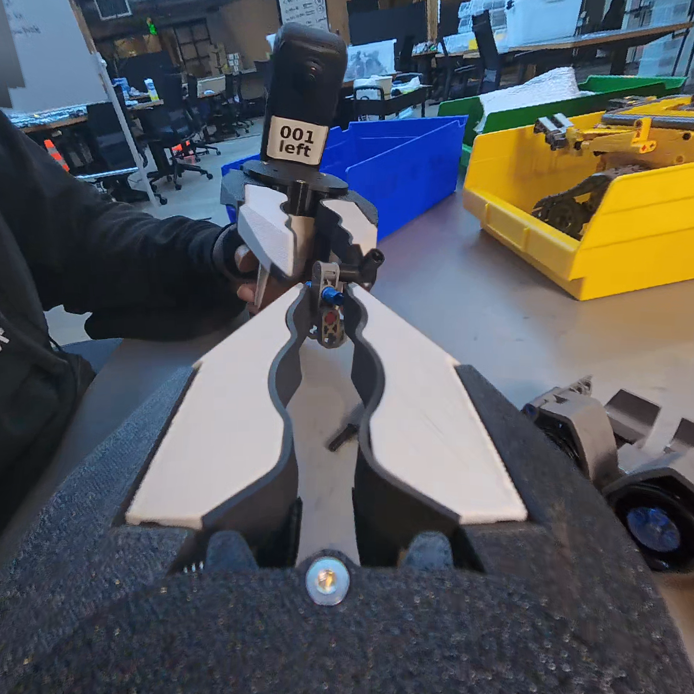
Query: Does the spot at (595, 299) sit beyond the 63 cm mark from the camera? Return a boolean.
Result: False
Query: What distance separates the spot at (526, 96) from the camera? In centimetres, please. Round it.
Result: 62 cm.
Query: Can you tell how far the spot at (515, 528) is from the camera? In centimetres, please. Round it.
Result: 6 cm.
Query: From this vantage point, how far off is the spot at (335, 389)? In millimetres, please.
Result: 283 mm.
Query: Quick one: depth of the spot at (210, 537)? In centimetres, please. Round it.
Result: 6 cm.
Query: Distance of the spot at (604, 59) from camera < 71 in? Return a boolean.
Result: False
